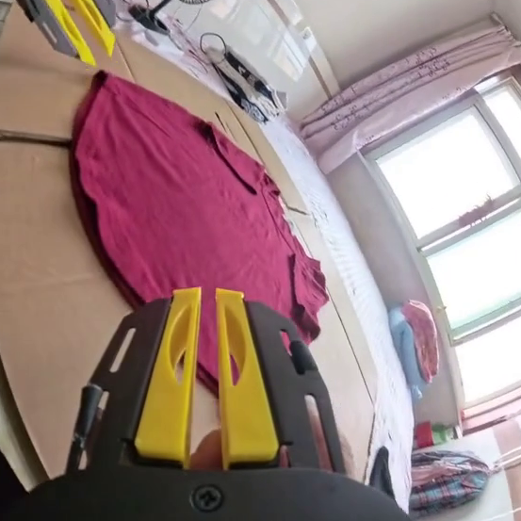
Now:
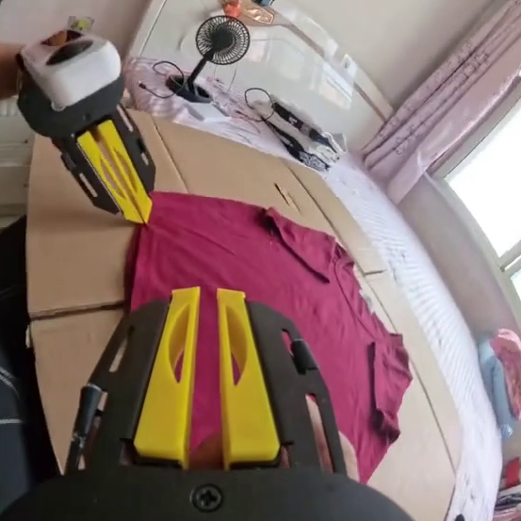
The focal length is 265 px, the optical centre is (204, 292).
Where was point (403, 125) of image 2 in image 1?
[346, 105]
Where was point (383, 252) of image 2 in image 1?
[308, 203]
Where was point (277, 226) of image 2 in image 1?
[214, 136]
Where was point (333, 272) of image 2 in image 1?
[260, 190]
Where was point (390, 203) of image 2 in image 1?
[319, 172]
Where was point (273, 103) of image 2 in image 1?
[226, 52]
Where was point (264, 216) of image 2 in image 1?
[203, 125]
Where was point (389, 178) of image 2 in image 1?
[323, 150]
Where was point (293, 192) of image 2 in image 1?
[231, 125]
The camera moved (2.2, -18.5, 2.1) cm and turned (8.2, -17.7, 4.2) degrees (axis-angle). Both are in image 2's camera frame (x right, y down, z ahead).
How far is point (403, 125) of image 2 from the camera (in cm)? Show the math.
Same point in image 1: (346, 105)
Lens distortion: too large to triangulate
Estimated depth ≈ 212.2 cm
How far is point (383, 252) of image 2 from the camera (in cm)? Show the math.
Same point in image 1: (308, 203)
Lens distortion: too large to triangulate
Estimated depth ≈ 133.1 cm
